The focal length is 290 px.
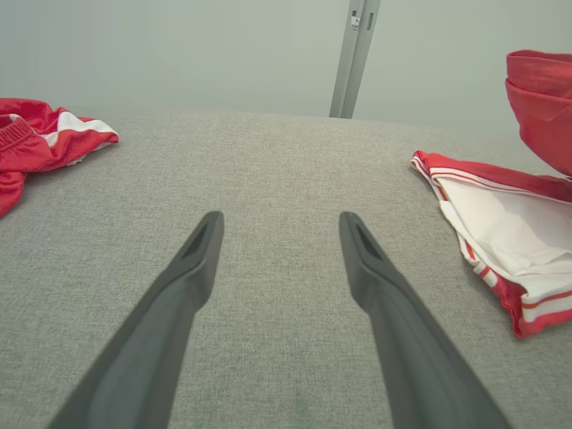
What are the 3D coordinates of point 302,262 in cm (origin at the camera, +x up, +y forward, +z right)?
(-3.6, 22.4, 1.3)

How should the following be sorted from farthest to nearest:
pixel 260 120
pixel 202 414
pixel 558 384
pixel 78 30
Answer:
pixel 78 30 > pixel 260 120 > pixel 558 384 > pixel 202 414

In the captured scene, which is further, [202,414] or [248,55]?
[248,55]

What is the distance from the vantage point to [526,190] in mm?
287

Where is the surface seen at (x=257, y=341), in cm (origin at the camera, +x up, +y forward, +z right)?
(-7.9, 18.1, -1.8)

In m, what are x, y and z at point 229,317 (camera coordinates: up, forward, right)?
(-0.067, 0.189, -0.037)

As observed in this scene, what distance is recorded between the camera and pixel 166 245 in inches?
8.71

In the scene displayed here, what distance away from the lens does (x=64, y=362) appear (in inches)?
6.28

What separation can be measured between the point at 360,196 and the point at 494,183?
13.5 centimetres

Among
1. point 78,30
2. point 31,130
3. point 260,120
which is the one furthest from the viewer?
point 78,30

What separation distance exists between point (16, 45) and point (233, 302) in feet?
2.92

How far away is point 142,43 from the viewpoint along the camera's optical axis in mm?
653

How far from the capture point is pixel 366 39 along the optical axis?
0.68m

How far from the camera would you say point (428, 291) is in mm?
219

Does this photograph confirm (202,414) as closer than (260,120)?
Yes

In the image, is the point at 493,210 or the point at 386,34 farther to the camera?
the point at 386,34

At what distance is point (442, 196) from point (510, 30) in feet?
2.26

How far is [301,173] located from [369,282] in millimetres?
237

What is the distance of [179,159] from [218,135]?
77 mm

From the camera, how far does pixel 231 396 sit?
161mm

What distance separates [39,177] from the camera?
270mm

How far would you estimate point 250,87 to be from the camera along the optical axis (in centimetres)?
73.3

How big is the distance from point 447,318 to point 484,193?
0.490ft
